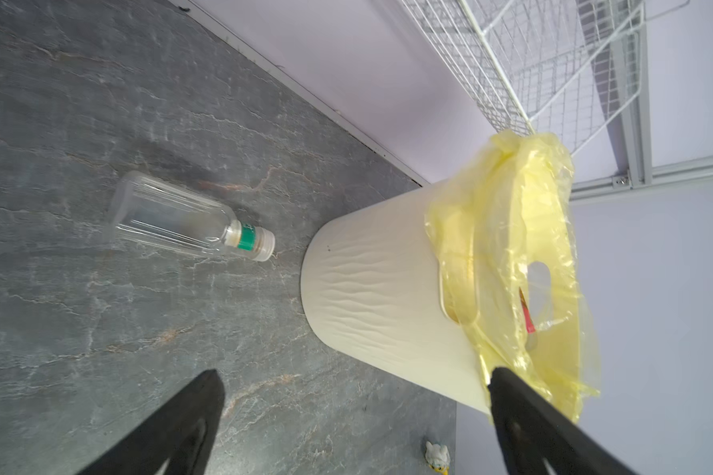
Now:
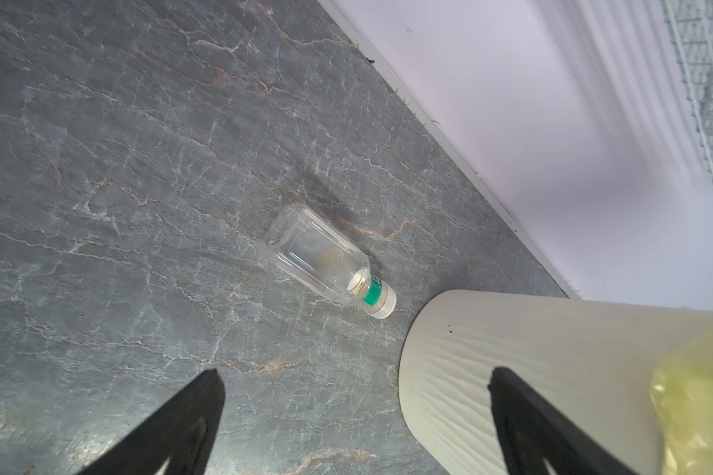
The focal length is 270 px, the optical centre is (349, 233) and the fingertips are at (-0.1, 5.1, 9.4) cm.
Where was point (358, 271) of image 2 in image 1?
[230, 225]
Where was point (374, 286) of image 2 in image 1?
[246, 233]
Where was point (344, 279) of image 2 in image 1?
[220, 236]
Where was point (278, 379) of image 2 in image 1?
[176, 345]
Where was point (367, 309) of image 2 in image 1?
[249, 256]
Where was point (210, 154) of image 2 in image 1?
out of view
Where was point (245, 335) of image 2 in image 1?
[121, 318]
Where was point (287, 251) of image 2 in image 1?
[131, 222]
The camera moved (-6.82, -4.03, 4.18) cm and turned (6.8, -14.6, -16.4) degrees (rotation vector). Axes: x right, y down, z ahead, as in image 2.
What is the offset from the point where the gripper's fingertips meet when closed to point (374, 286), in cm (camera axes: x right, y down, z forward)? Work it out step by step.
In image 1: (246, 233)
Lens distortion: small
Corrected for the turn = (246, 233) rotated by (-6.8, 14.6, 16.4) degrees = (318, 246)
Disparity in x = 318 - 374 = -56 px
Pixels from centre = 318 - 349 = -31 px
Depth = (focal length * move right - pixels from centre * move ahead) / disparity = (270 * (-6.82) - (-31) * 4.18) / (-56) = (-1841.4 - (-129.58)) / (-56) = -1711.82 / (-56) = 30.6 cm
Right of the camera: about 2.8 cm
Down from the camera: about 5.6 cm
From the fingertips = (right, down, depth) - fingertips = (2.8, 5.6, 30.6) - (-0.1, 5.1, 9.4) = (2.9, 0.5, 21.2) cm
Between the fingers? no
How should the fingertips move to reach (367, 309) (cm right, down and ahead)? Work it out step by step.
In image 1: (249, 256)
Lens distortion: small
Corrected for the turn = (249, 256) rotated by (-6.8, 14.6, 16.4) degrees = (314, 268)
Disparity in x = 314 - 367 = -53 px
Pixels from centre = 314 - 349 = -35 px
Depth = (focal length * move right - pixels from centre * move ahead) / disparity = (270 * (-6.82) - (-35) * 4.18) / (-53) = (-1841.4 - (-146.3)) / (-53) = -1695.1 / (-53) = 32.0 cm
Right of the camera: about 2.0 cm
Down from the camera: about 8.4 cm
From the fingertips = (right, down, depth) - fingertips = (2.0, 8.4, 32.0) - (-0.1, 5.1, 9.4) = (2.1, 3.3, 22.6) cm
Between the fingers? no
